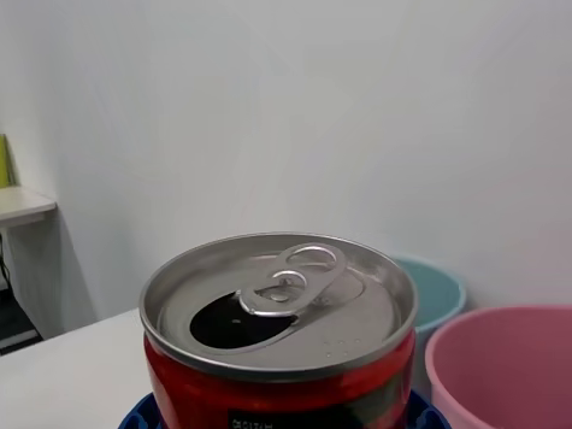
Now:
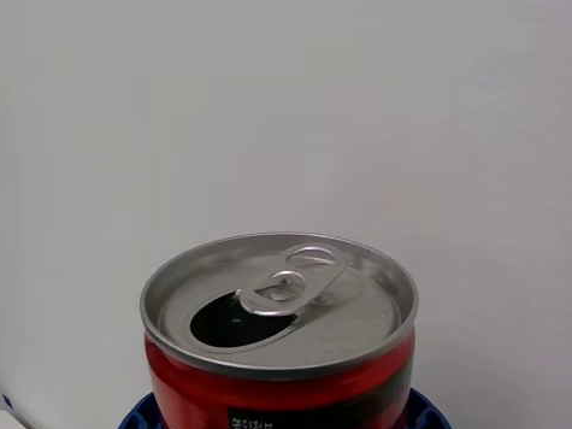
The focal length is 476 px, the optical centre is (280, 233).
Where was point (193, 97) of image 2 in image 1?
[320, 56]
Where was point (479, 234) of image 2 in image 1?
[442, 99]
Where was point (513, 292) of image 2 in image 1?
[456, 123]
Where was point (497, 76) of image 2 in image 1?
[445, 29]
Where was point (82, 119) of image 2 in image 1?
[257, 78]
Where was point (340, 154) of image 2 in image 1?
[386, 73]
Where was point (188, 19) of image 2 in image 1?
[320, 18]
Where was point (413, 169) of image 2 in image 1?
[416, 74]
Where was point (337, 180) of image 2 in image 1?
[385, 86]
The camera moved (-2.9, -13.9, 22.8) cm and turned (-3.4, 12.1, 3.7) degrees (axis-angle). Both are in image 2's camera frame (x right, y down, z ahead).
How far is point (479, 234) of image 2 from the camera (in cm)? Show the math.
Match in image 1: (442, 99)
Lens distortion: small
Corrected for the turn = (442, 99) rotated by (3.4, -12.1, -3.7) degrees = (328, 68)
Shift in y = 68 − 234 = -166 px
Pixels from centre = 68 − 233 = -165 px
Depth = (focal length × move down − pixels from centre × move ahead) ÷ shift = (476 × (-13.9) − (-165) × 22.8) ÷ (-166) = (-6616.4 − (-3762)) ÷ (-166) = -2854.4 ÷ (-166) = 17.2 cm
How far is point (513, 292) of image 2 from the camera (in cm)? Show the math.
Match in image 1: (456, 123)
Lens distortion: small
Corrected for the turn = (456, 123) rotated by (3.4, -12.1, -3.7) degrees = (342, 92)
Shift in y = 92 − 292 = -200 px
Pixels from centre = 92 − 233 = -141 px
Depth = (focal length × move down − pixels from centre × move ahead) ÷ shift = (476 × (-13.9) − (-141) × 22.8) ÷ (-200) = (-6616.4 − (-3214.8)) ÷ (-200) = -3401.6 ÷ (-200) = 17.0 cm
